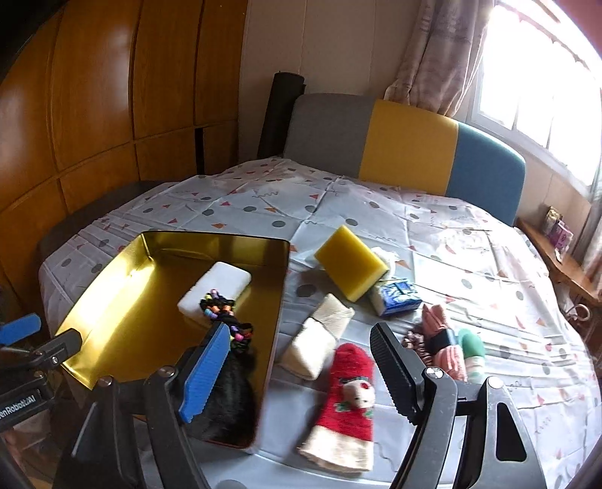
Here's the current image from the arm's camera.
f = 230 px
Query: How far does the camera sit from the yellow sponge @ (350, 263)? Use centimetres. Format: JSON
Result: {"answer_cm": 31.8}
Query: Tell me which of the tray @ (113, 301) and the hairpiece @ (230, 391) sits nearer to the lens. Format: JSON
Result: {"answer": "hairpiece"}
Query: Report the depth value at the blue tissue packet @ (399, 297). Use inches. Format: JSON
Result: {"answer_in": 11.8}
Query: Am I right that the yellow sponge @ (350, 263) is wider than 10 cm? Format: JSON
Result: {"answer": false}
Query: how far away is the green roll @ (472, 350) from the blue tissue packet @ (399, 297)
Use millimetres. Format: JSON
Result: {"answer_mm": 134}
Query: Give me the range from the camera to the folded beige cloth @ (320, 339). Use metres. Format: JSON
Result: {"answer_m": 0.238}
